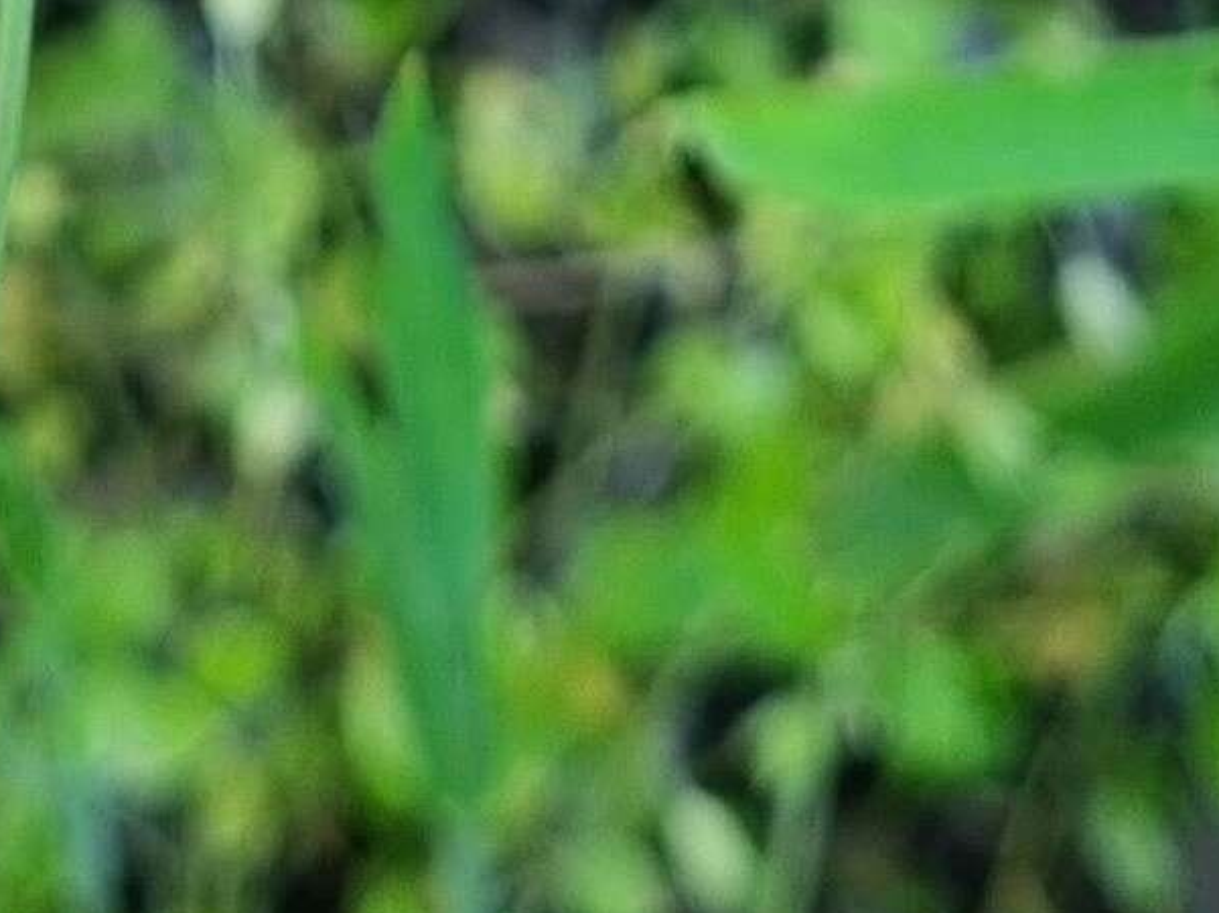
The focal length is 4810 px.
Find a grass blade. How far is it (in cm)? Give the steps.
Position in the image: (431, 459)
Opposite edges: (410, 65), (451, 818)
Size in the image = sqrt((451 - 410)^2 + (818 - 65)^2) = 754 px
Actual size: about 2.0 cm
Depth = focal length * actual size / size in the image = 4810 * 2.0 / 754 = 12.8 cm
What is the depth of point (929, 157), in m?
0.130
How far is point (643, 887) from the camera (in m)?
0.159
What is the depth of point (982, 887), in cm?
16.3
